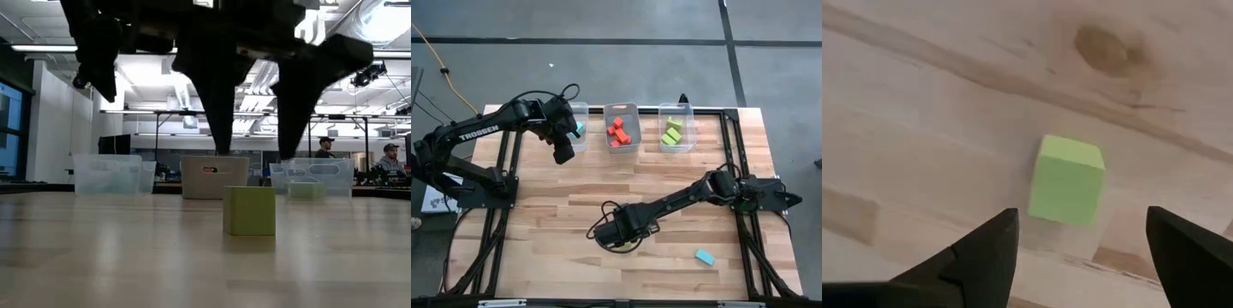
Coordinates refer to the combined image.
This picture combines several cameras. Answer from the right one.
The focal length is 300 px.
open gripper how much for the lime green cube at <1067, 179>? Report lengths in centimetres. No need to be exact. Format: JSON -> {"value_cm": 3}
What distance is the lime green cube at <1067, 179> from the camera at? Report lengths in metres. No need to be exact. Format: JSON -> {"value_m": 0.13}
